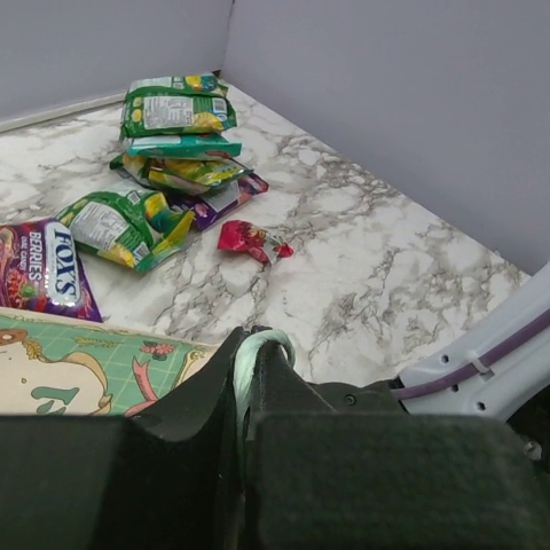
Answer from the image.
> If the green packet seen at (128,226) and the purple packet seen at (24,266) are sorted by x with reverse=True, which ends up last, the green packet seen at (128,226) or the purple packet seen at (24,266)?
A: the purple packet
B: the green packet
A
> In a mirror-image copy of the picture, is the purple packet seen at (24,266) farther right than the green packet seen at (128,226)?
A: yes
B: no
A
